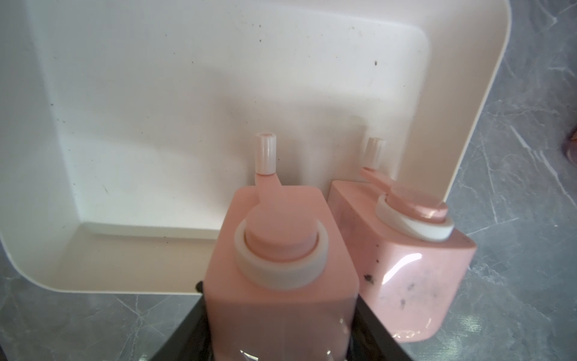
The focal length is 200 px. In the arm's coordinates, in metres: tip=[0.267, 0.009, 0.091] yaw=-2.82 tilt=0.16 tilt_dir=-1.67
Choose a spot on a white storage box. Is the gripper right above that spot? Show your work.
White storage box: pixel (141, 89)
Spot straight below the gripper: (276, 209)
Gap right in the image ~ -0.088 m
Gap up in the image ~ 0.087 m
Image right, in the arm's axes = (cos(yaw), sin(yaw)) = (cos(-2.82), sin(-2.82)) = (-0.949, -0.316)
Image up, in the arm's axes = (-sin(yaw), cos(yaw)) = (0.316, -0.949)
Move = gap right * image right + gap up * image up = -0.088 * (-0.949, -0.316) + 0.087 * (0.316, -0.949) = (0.111, -0.055) m
Goal = tip + move = (0.267, 0.009) + (0.111, -0.055) = (0.378, -0.046) m
Distance to move = sqrt(0.111**2 + (-0.055)**2) = 0.124 m
Lined up (within 0.02 m)? 0.124 >= 0.02, so no
